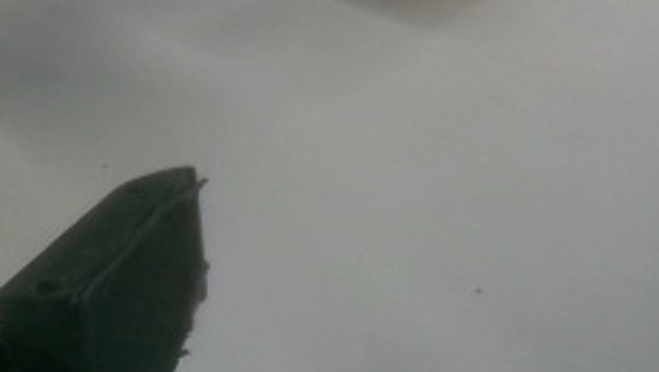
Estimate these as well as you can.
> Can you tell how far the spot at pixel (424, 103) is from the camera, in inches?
10.4 inches.
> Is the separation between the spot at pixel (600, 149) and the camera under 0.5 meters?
Yes.
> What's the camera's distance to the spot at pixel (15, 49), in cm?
33.5 centimeters.
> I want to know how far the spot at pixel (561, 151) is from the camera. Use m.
0.233 meters.
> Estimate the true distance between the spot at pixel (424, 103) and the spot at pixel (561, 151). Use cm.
6.2 centimeters.
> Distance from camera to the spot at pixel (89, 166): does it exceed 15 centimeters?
Yes.
